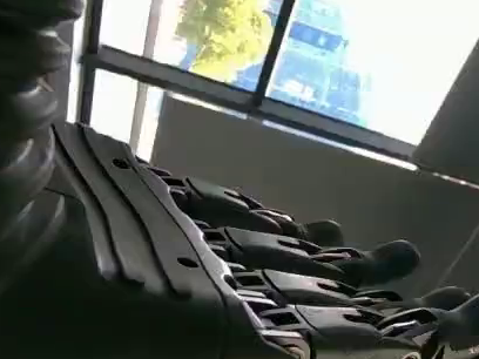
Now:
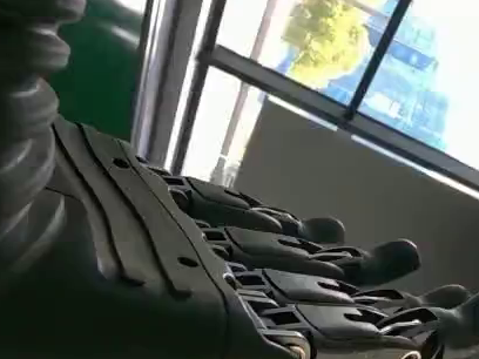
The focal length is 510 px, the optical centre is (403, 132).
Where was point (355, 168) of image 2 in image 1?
[273, 154]
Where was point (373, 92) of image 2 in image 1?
[285, 78]
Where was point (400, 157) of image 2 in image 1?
[318, 137]
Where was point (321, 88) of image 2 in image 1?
[230, 80]
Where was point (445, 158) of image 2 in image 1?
[363, 132]
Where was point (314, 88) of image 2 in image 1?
[221, 80]
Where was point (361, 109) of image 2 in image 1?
[269, 95]
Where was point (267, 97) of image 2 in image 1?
[167, 94]
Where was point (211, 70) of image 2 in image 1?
[100, 73]
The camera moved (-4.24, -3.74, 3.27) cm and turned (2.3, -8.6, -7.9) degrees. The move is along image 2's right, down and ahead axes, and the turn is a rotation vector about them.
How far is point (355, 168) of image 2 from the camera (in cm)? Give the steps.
Same point in image 1: (273, 154)
Lens distortion: small
With the camera's turn undone = (273, 154) rotated by (-2.3, 8.6, 7.9) degrees = (349, 161)
Shift in y = 161 − 168 = -7 px, too small to triangulate
Estimated depth ≈ 316.9 cm
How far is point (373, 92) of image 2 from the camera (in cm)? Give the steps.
Same point in image 1: (285, 78)
Lens distortion: small
With the camera's turn undone = (285, 78) rotated by (-2.3, 8.6, 7.9) degrees = (370, 89)
Shift in x = 370 − 373 = -3 px, too small to triangulate
Estimated depth ≈ 310.9 cm
